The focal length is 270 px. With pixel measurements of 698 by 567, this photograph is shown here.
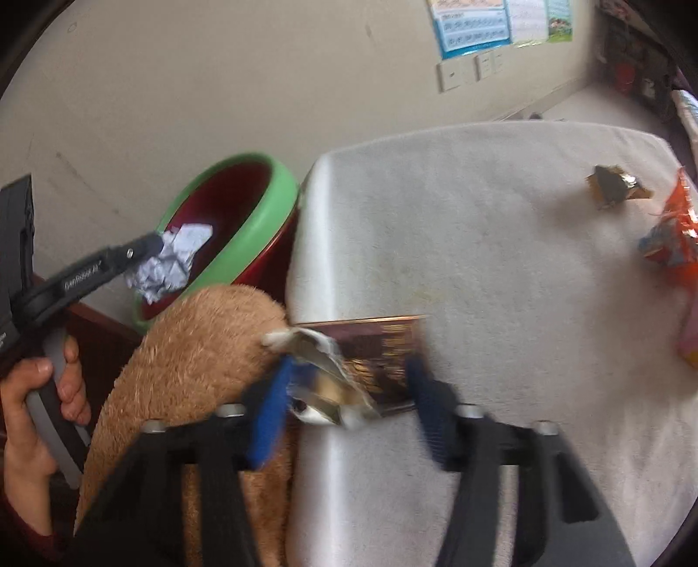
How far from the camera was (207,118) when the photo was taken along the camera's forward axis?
0.341 m

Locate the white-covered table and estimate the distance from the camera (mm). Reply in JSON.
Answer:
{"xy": [480, 262], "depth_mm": 167}

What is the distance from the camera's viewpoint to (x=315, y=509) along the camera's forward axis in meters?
0.107

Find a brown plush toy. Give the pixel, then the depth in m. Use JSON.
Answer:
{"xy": [183, 349], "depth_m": 0.111}

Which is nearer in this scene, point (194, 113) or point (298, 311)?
point (298, 311)

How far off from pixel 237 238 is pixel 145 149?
1.162 feet

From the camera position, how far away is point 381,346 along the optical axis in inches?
4.83

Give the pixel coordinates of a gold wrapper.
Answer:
[615,188]

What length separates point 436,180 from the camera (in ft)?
0.686

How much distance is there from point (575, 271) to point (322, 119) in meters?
0.516

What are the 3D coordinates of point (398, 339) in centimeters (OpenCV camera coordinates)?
(2.3, 2.1, 12.4)

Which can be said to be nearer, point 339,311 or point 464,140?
point 339,311

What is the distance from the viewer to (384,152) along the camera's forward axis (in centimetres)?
24.7

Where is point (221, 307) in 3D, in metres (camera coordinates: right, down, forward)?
(-0.069, 0.007, 0.133)

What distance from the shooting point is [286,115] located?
420 mm

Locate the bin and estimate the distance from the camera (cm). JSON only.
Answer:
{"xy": [262, 210], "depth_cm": 20.0}

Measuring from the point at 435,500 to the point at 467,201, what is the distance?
21.2 cm

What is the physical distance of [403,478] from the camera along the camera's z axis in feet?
0.412

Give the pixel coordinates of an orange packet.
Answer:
[672, 236]

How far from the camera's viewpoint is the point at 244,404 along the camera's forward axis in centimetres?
8.0

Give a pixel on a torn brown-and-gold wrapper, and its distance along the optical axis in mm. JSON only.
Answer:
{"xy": [380, 349], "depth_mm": 122}

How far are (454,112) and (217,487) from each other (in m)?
0.878

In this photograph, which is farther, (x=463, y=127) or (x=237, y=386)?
(x=463, y=127)
